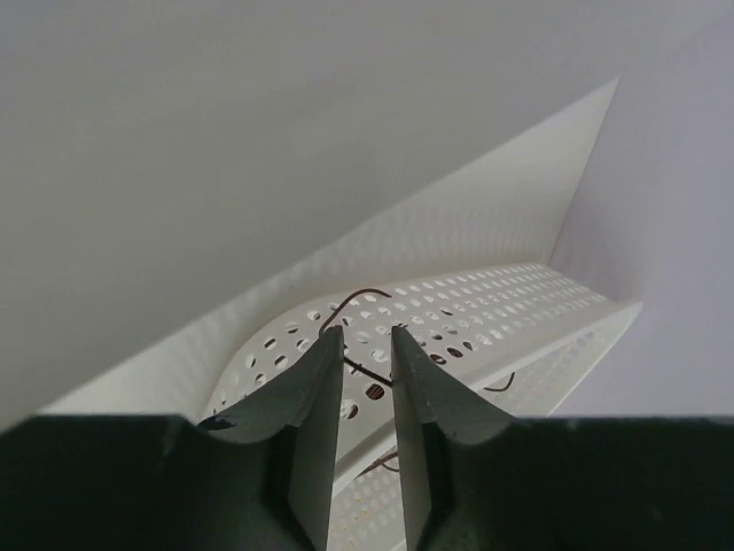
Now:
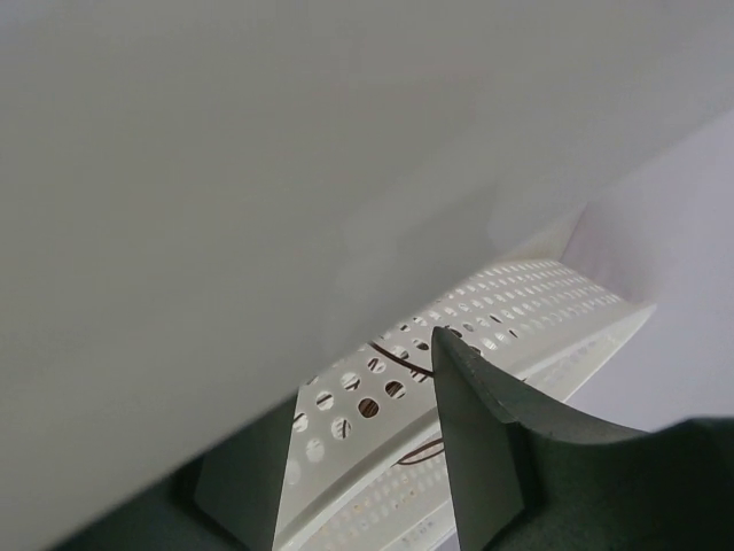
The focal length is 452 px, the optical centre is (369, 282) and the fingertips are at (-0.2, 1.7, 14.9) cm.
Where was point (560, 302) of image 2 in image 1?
[543, 303]
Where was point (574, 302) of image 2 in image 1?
[559, 302]
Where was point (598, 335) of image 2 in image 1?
[581, 334]
